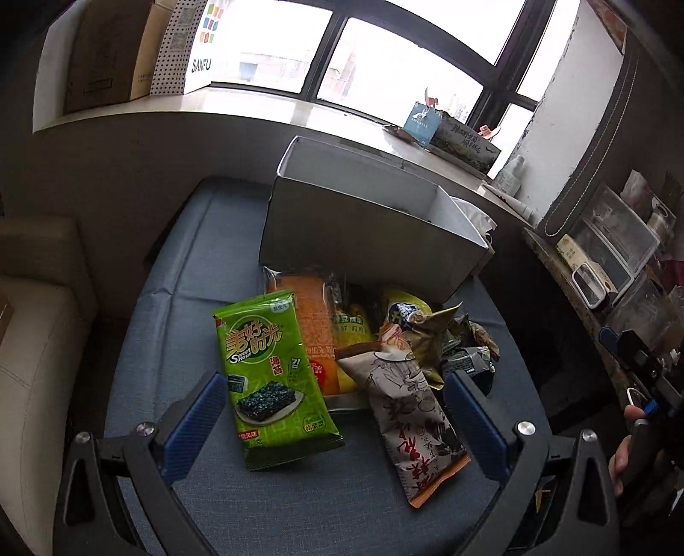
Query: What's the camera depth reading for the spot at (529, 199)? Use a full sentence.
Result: The distance from the camera to the spot at (529, 199) is 684 millimeters.
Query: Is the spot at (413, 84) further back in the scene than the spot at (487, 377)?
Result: Yes.
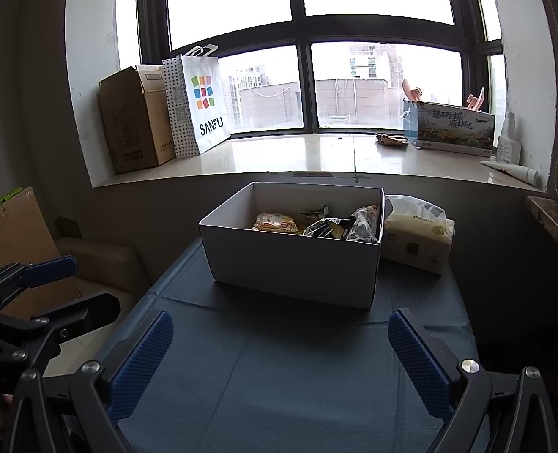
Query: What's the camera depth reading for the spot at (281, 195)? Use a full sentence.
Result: The distance from the camera to the spot at (281, 195) is 571 millimeters.
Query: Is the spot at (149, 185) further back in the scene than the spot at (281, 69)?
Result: No.
